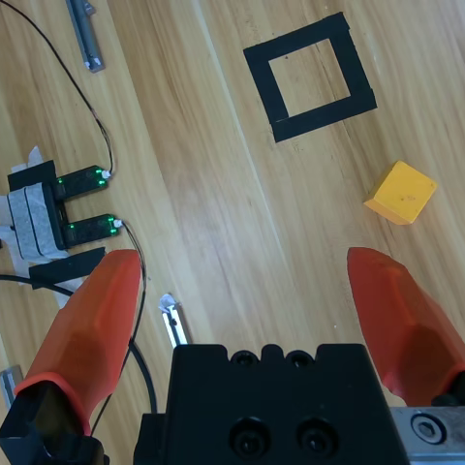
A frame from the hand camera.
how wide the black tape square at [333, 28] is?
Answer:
100 millimetres
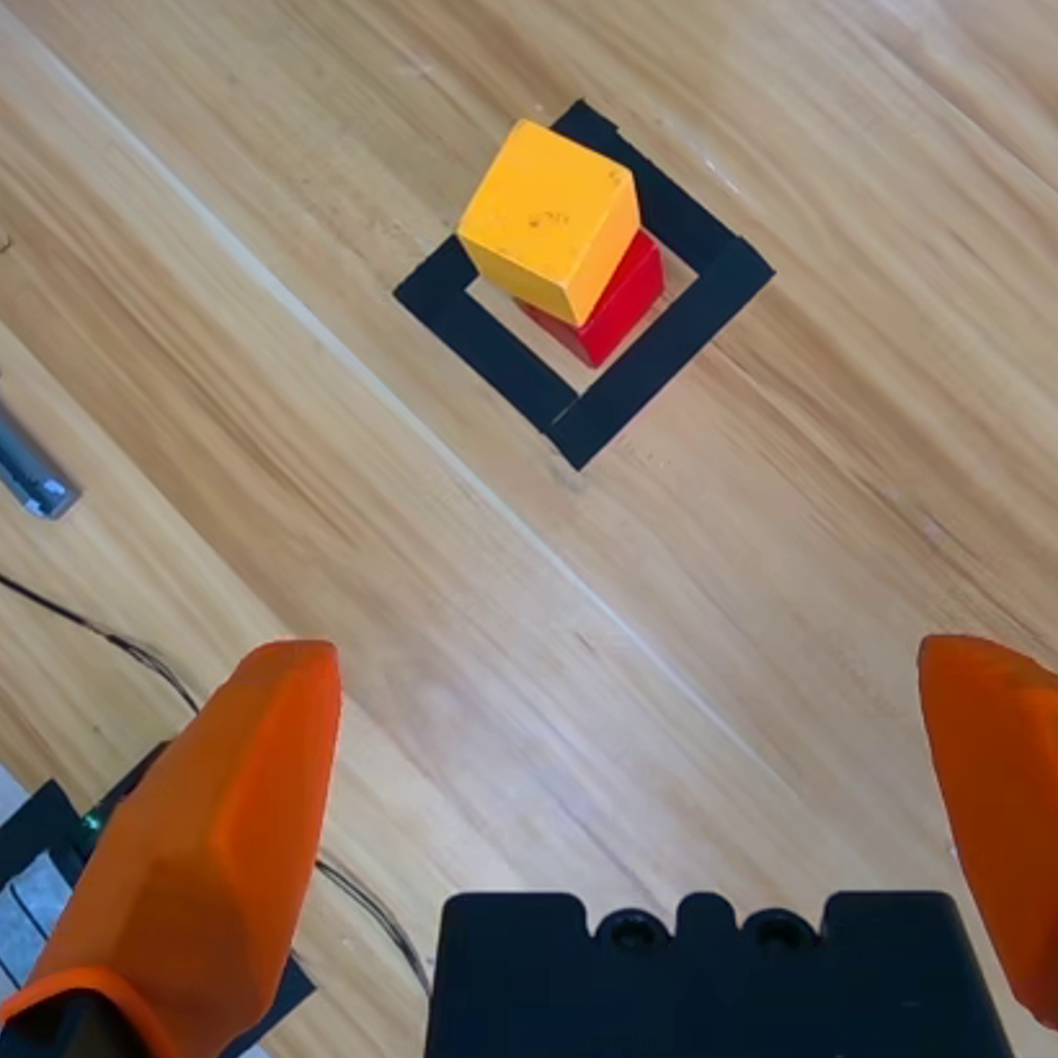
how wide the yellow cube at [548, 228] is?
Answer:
47 millimetres
